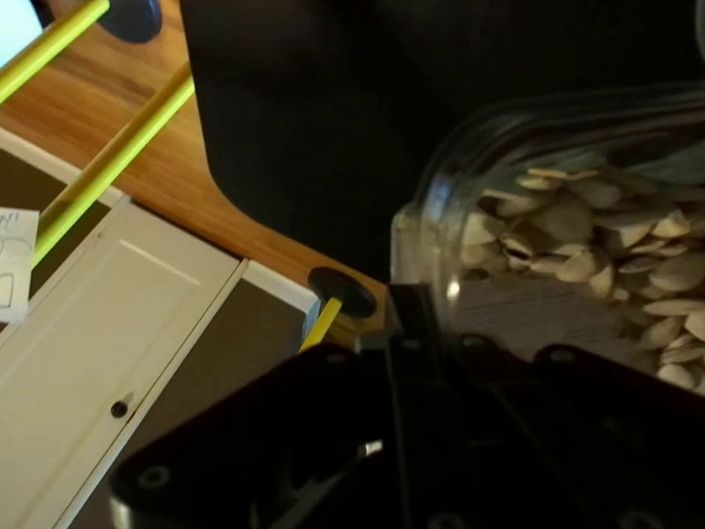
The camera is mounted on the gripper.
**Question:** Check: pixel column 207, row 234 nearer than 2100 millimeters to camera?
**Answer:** no

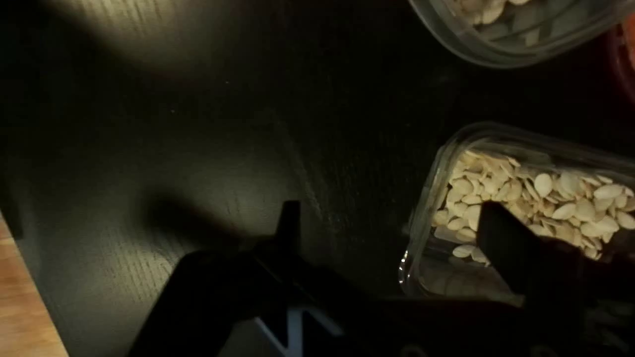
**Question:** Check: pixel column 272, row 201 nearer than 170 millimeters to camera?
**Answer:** no

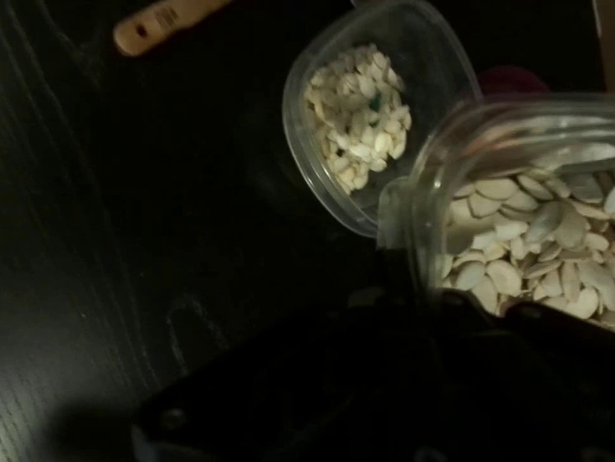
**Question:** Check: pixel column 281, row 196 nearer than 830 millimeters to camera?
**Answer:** yes

